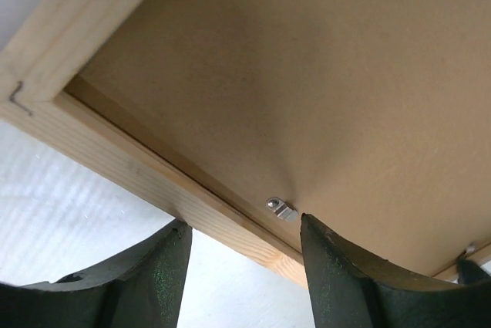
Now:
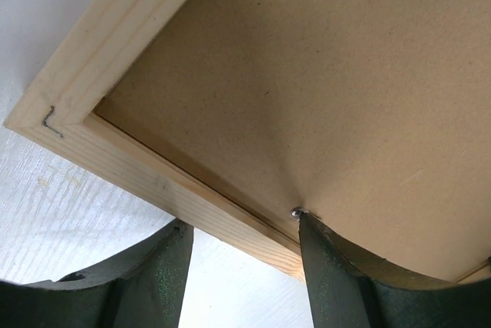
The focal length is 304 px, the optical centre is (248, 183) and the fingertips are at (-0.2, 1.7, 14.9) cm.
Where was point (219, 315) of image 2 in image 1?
[188, 302]
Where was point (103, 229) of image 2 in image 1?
[62, 198]
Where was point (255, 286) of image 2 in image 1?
[226, 273]
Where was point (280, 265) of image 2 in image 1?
[256, 256]
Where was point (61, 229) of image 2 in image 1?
[13, 195]
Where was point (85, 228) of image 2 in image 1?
[40, 195]
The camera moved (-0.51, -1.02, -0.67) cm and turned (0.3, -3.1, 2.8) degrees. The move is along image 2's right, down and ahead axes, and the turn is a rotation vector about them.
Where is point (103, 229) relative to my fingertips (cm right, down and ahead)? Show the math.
In image 1: (62, 198)
Lens distortion: small
Without the rotation = (62, 198) rotated by (-0.3, 3.1, -2.8) degrees = (85, 208)
Parallax in y = 208 − 229 = -21 px
Pixels from centre = 208 − 183 = 25 px
Depth = (focal length × move down − pixels from centre × move ahead) / parallax = (304 × (-1.02) − 25 × (-0.67)) / (-21) = (-310.08 − (-16.75)) / (-21) = -293.33 / (-21) = 14.0 cm
Right of the camera = (x − centre x) × depth / focal length = (103 − 248) × 14.0 / 304 = -6.7 cm
Down from the camera = (y − centre y) × depth / focal length = (229 − 183) × 14.0 / 304 = 2.1 cm
Offset = (right, down, depth) − fingertips = (-6.7, 2.1, 14.0) − (-0.2, 1.7, 14.9) = (-6.5, 0.4, -0.9) cm
Between the fingers? no
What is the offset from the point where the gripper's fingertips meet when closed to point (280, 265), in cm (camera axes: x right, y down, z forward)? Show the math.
In image 1: (256, 256)
Lens distortion: small
Without the rotation = (256, 256) rotated by (-0.3, 3.1, -2.8) degrees = (276, 257)
Parallax in y = 257 − 265 = -8 px, too small to triangulate
Depth by eye ≈ 16.9 cm
Right of the camera = (x − centre x) × depth / focal length = (280 − 248) × 16.9 / 304 = 1.8 cm
Down from the camera = (y − centre y) × depth / focal length = (265 − 183) × 16.9 / 304 = 4.6 cm
Offset = (right, down, depth) − fingertips = (1.8, 4.6, 16.9) − (-0.2, 1.7, 14.9) = (2.0, 2.9, 2.0) cm
Between the fingers? no
